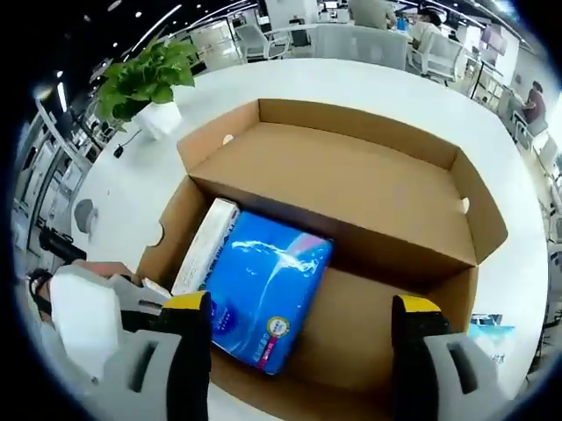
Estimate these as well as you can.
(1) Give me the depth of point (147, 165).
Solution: 386 millimeters
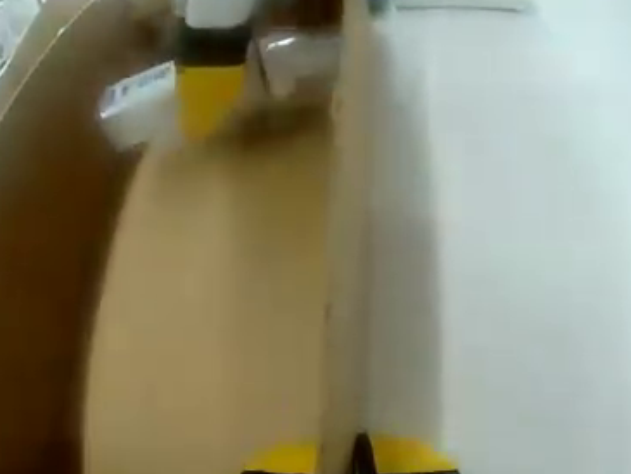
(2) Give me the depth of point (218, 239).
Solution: 167 millimeters
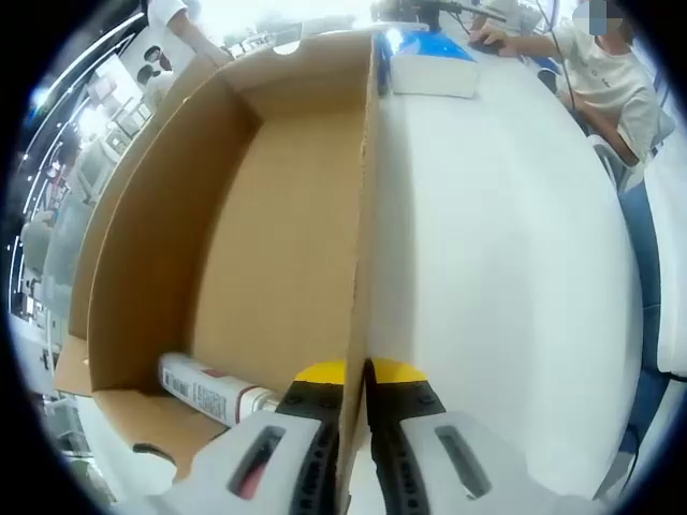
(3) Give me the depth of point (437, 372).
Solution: 119 millimeters
